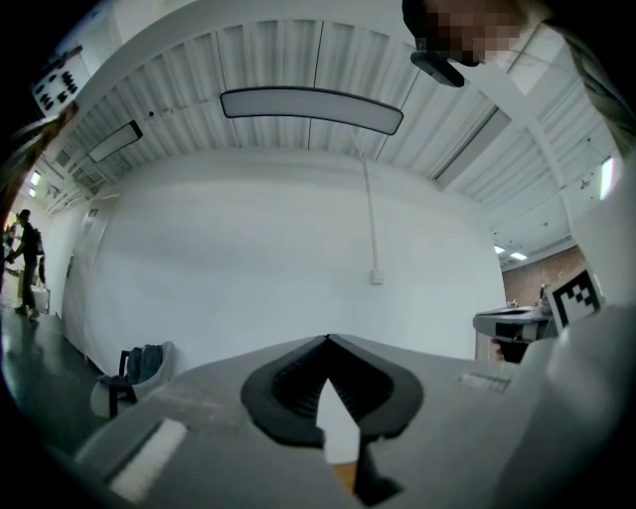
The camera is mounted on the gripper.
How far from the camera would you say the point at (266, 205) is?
40.5 in
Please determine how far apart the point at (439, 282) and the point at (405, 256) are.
15.1 in
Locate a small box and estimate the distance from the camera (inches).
(376, 277), 37.0 in
